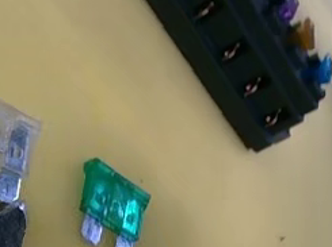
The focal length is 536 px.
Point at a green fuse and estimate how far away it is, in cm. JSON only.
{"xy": [113, 205], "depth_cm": 12.0}
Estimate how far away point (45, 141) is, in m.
0.115
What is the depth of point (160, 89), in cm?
17.2
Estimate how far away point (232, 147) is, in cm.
19.9
